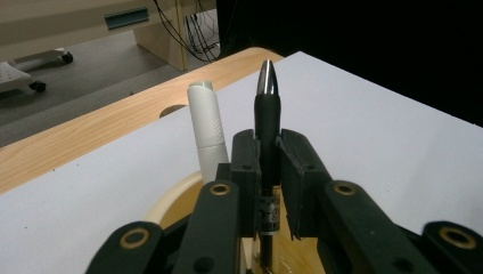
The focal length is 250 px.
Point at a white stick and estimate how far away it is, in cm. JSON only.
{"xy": [206, 129], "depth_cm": 9.6}
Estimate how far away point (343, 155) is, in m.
0.265
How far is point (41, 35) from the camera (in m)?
1.047
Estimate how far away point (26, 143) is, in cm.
28.6
